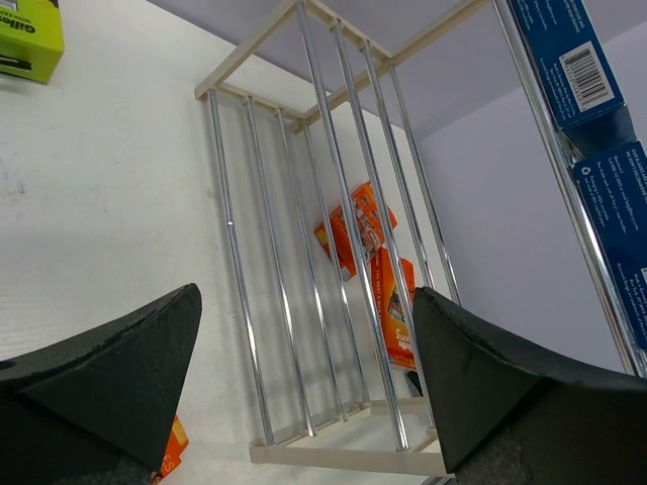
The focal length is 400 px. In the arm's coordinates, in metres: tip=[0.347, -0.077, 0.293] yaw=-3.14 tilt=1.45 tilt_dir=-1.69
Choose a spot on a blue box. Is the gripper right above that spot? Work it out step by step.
Blue box: at (562, 42)
Where the gripper would land: (71, 381)
Error right in the image ≈ 0.110 m
Error up in the image ≈ 0.169 m
Image right, in the arm's axes = (cos(yaw), sin(yaw)) = (cos(-3.14), sin(-3.14)) = (-1.000, -0.002)
Image up, in the arm's axes = (-sin(yaw), cos(yaw)) = (0.002, -1.000)
Move = error right × image right + error up × image up = 0.110 × (-1.000, -0.002) + 0.169 × (0.002, -1.000) = (-0.110, -0.169) m
Goal = tip + move = (0.347, -0.077) + (-0.110, -0.169) = (0.237, -0.246) m
Length of the move = √((-0.110)² + (-0.169)²) = 0.202 m
Lined up (within 0.02 m)? 0.202 ≥ 0.02, so no
